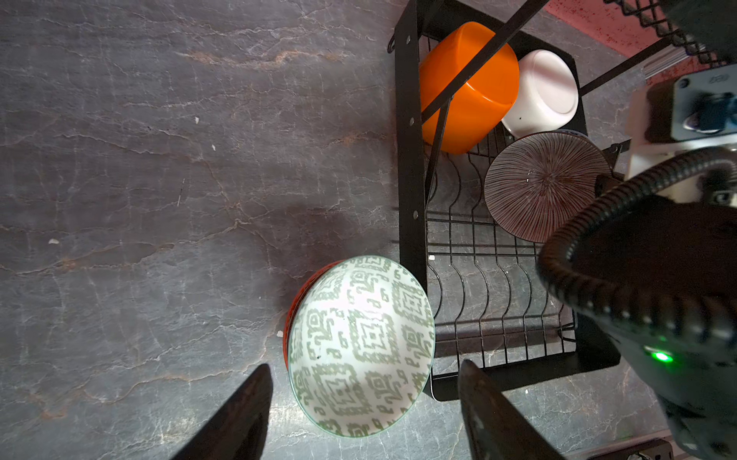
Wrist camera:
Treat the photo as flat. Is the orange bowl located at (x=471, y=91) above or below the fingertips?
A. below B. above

B.

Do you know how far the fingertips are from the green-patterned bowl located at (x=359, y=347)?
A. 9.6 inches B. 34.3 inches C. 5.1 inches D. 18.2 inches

C.

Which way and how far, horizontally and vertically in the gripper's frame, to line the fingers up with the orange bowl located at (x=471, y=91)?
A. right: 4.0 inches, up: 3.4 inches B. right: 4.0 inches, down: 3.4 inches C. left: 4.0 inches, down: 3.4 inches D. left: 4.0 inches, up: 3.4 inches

A.

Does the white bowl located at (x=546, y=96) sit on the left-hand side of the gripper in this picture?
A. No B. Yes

A.

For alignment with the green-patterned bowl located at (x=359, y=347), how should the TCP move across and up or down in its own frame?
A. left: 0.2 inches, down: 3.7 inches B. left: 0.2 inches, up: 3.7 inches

A.

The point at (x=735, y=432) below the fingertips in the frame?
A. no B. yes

B.

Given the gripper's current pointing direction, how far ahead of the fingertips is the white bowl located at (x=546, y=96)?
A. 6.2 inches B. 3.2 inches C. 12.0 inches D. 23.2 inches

C.

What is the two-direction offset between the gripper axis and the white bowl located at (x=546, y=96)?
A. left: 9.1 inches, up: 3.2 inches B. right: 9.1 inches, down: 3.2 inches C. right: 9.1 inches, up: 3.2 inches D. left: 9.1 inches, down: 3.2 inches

C.

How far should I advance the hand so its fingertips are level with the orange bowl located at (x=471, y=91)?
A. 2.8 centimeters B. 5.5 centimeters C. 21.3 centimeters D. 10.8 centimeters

C.

